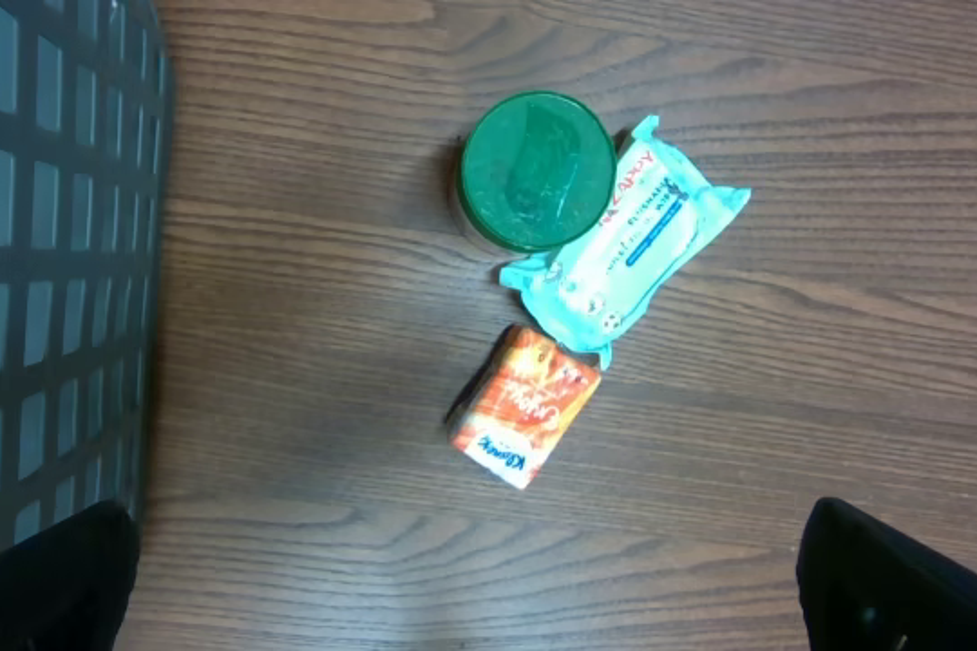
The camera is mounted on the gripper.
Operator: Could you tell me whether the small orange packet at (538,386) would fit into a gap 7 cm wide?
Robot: yes
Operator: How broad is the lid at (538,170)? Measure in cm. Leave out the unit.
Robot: 6.3
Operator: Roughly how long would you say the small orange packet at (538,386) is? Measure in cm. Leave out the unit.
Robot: 7.3
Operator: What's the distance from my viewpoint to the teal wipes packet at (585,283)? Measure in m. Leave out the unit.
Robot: 0.306
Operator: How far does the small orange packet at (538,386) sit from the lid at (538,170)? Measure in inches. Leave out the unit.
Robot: 4.6
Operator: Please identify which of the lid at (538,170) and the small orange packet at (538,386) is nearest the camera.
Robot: lid
